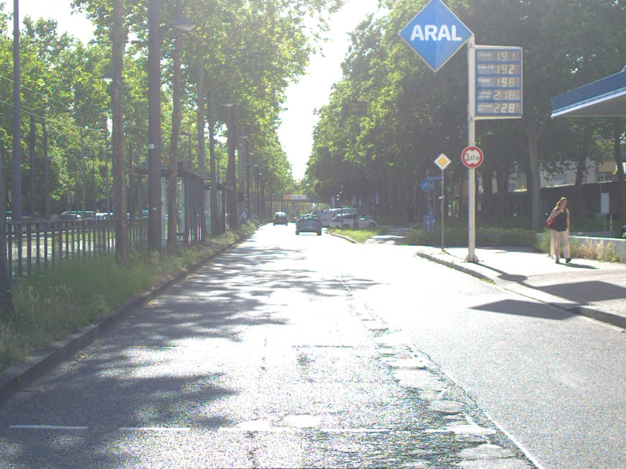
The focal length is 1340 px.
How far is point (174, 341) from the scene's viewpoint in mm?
15341

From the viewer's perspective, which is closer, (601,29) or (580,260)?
(580,260)

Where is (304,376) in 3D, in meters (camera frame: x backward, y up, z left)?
(-12.29, -1.29, 0.08)

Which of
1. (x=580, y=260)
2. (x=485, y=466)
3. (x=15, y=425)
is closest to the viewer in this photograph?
(x=485, y=466)

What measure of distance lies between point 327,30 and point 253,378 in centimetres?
4026

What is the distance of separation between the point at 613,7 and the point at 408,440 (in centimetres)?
5614

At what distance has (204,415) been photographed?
987 centimetres

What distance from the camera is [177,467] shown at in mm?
7928

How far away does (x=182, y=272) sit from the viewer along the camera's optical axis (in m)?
27.8

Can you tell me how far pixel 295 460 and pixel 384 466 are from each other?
1.79 feet

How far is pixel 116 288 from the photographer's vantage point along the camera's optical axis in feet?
66.2

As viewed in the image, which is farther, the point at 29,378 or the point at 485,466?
the point at 29,378

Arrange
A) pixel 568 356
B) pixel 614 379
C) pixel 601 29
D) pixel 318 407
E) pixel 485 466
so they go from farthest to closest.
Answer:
pixel 601 29 → pixel 568 356 → pixel 614 379 → pixel 318 407 → pixel 485 466

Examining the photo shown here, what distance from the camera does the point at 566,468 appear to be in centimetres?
806

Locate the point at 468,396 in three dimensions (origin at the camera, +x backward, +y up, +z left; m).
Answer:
(-11.15, -1.33, -1.29)

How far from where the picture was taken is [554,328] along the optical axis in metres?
17.8

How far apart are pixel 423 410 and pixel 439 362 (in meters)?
3.39

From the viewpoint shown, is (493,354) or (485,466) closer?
(485,466)

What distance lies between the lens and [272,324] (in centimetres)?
1796

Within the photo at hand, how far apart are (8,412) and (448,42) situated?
28.0m

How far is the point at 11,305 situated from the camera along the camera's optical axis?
14.4 meters

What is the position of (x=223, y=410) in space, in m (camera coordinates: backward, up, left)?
(-10.11, -1.32, 0.68)

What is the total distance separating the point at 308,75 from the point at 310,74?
0.16 metres
